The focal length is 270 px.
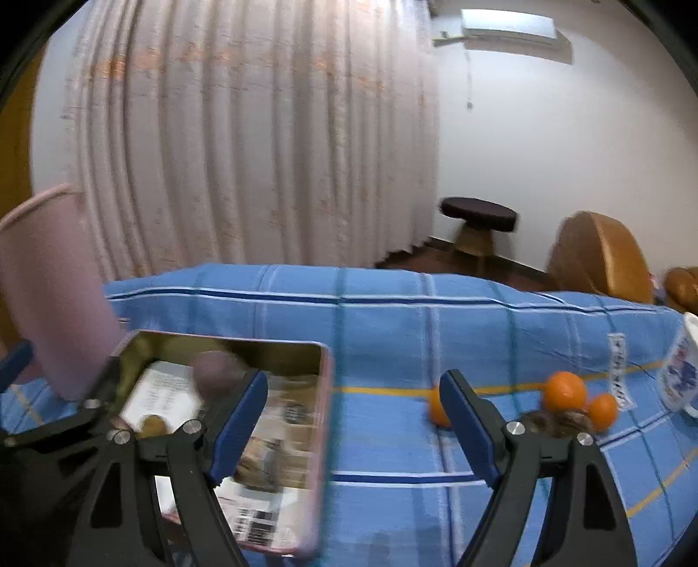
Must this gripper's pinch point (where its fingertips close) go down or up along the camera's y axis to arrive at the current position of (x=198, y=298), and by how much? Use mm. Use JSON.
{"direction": "up", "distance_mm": 38}

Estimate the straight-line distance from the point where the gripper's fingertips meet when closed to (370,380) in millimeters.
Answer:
97

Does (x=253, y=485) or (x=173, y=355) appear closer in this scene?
(x=253, y=485)

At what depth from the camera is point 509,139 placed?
1.638m

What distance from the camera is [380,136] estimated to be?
142.3cm

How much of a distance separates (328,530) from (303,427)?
0.081 m

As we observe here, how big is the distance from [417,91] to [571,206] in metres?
1.556

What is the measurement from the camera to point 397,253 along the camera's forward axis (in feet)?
7.129

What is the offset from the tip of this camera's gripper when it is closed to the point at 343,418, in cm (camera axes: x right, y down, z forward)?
(-0.8, 5.4, 6.4)

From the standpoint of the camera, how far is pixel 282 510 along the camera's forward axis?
0.124 m

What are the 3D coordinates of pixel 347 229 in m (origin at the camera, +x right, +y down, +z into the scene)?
(-0.024, -0.387, 1.423)

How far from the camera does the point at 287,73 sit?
2.632 feet

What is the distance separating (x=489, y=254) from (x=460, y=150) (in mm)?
971

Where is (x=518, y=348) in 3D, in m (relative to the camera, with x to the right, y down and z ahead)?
(0.149, 0.043, 0.203)

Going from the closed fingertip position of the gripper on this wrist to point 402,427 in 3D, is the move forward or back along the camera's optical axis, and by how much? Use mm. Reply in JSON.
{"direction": "forward", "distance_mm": 55}

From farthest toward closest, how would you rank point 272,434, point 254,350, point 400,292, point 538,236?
1. point 538,236
2. point 400,292
3. point 254,350
4. point 272,434

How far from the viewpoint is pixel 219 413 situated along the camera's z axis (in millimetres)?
76

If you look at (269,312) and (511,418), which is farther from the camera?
(269,312)

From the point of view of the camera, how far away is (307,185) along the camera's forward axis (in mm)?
1142

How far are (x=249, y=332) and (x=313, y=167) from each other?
42.10 inches

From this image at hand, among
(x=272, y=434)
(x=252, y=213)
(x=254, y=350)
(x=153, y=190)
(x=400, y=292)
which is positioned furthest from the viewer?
(x=252, y=213)

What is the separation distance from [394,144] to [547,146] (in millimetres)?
1324

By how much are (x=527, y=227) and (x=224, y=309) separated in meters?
2.417

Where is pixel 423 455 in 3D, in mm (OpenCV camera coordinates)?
(51, 109, 162)

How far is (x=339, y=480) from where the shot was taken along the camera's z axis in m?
0.148

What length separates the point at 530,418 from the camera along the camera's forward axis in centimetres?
15.5

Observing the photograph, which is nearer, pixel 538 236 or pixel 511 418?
pixel 511 418
